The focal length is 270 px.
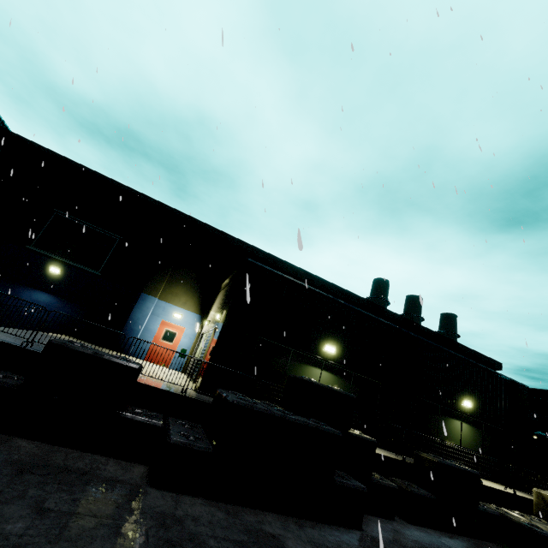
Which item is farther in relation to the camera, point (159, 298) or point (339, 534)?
point (159, 298)

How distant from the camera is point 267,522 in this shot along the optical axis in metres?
5.26

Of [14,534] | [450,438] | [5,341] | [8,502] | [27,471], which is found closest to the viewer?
[14,534]

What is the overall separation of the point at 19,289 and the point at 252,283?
44.1 ft

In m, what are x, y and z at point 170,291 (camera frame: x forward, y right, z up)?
(17.20, -6.48, -1.10)

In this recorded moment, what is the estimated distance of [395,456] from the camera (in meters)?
9.77

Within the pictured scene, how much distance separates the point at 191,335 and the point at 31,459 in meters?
12.4

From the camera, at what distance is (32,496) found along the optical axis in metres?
3.82

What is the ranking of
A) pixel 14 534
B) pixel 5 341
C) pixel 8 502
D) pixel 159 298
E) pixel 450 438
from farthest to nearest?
pixel 159 298 > pixel 450 438 > pixel 5 341 > pixel 8 502 > pixel 14 534

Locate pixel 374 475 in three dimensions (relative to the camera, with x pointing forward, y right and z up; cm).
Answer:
(831, 305, -612)

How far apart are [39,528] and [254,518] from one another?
3.53 m

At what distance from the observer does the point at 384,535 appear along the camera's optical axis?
6.48 metres

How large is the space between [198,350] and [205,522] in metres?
11.8

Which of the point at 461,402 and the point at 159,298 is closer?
the point at 461,402

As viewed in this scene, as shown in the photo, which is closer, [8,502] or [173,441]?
[8,502]

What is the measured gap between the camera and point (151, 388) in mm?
7219

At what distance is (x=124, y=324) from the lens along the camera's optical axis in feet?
51.4

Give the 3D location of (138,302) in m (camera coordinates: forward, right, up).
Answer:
(16.19, -8.02, -1.69)

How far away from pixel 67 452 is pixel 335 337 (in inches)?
360

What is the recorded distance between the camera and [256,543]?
448 centimetres

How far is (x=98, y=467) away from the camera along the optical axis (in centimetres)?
522

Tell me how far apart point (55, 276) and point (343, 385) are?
1636 centimetres

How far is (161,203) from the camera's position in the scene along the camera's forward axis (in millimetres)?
17609
